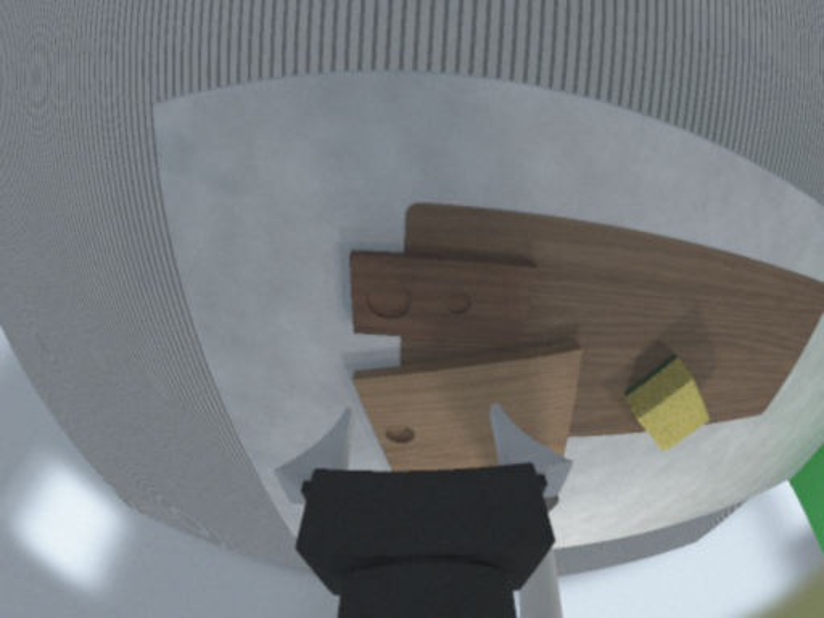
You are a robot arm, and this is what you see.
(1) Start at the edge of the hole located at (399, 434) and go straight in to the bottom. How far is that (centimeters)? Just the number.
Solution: 0.8
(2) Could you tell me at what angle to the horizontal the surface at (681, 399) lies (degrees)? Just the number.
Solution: 1
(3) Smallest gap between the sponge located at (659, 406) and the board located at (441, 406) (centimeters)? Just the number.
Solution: 6.3
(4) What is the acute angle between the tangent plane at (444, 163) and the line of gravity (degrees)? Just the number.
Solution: 90
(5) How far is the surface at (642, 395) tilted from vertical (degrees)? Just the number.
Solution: 1
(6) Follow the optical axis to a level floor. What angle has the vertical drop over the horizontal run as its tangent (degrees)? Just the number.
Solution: 58
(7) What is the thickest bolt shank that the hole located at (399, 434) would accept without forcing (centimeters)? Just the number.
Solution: 3.1
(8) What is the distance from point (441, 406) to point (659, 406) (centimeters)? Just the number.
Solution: 21.6
